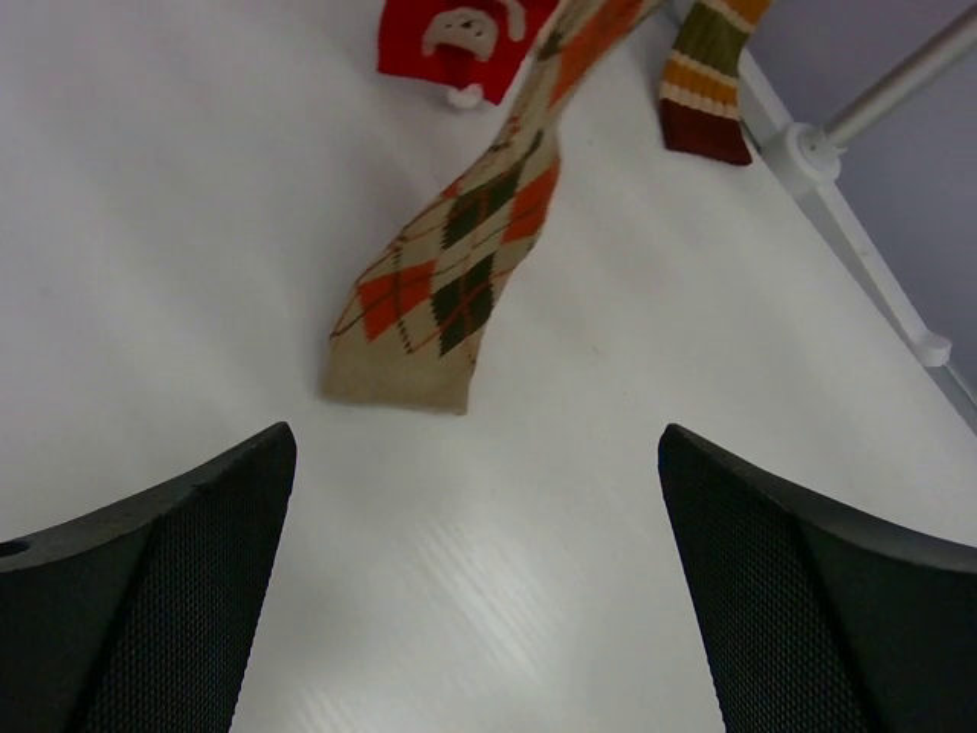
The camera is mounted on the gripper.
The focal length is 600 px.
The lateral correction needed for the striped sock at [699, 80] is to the right.
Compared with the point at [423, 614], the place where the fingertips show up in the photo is higher.
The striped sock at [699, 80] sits 42.0 centimeters from the camera.
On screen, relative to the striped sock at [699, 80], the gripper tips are lower.
